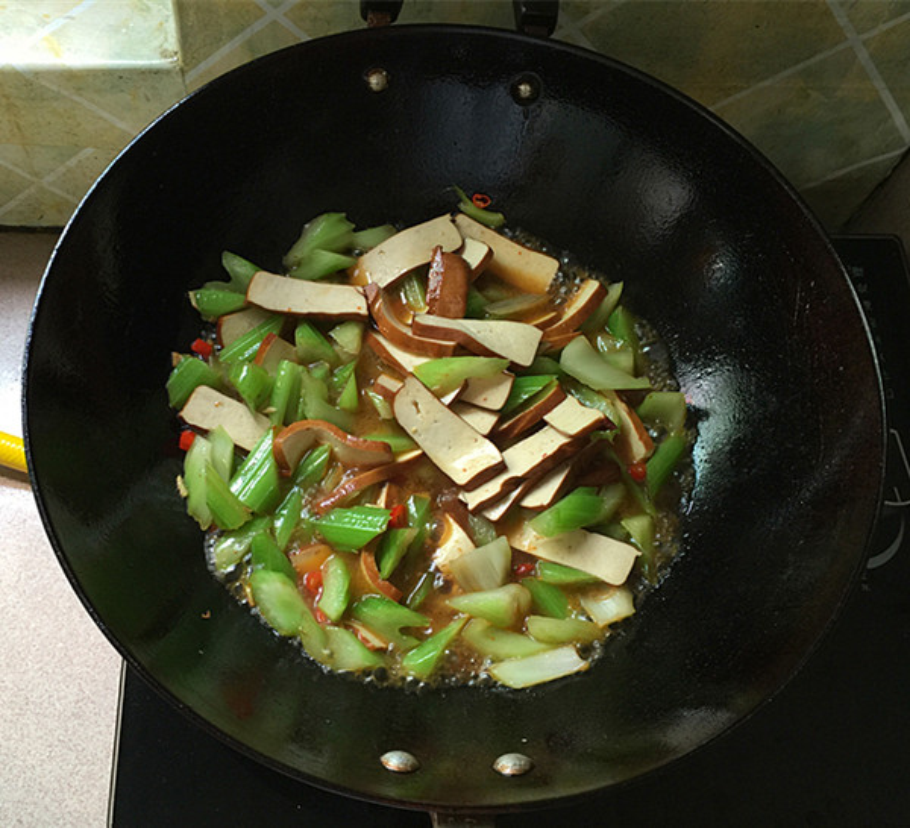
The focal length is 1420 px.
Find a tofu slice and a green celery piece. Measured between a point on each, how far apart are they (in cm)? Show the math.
Tofu slice: pixel (484, 335), depth ≈ 58.7 cm
Green celery piece: pixel (197, 481), depth ≈ 56.7 cm
Offset in the image plane ≈ 13.0 cm
Depth offset = 58.7 - 56.7 = 2.0 cm
Distance = sqrt(offset in the image plane^2 + depth offset^2) = sqrt(13.0^2 + 2.0^2) = 13.2 cm
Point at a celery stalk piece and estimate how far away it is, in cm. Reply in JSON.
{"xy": [539, 668], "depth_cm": 54.9}
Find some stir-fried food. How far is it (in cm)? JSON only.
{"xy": [431, 448], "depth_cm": 57.3}
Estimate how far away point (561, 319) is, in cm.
61.2
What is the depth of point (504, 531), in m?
0.575
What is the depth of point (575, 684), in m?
0.552
